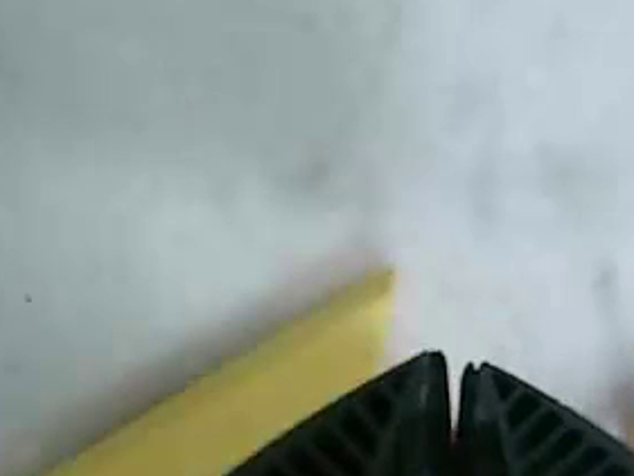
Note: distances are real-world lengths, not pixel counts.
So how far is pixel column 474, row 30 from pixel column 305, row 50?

About 2.4 cm

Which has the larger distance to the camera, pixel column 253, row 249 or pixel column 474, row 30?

Pixel column 253, row 249

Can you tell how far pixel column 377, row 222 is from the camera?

About 15.3 cm

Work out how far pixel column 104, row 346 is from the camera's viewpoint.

About 18.0 cm

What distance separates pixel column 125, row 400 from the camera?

About 18.4 cm

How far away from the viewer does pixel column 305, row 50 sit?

About 14.3 cm

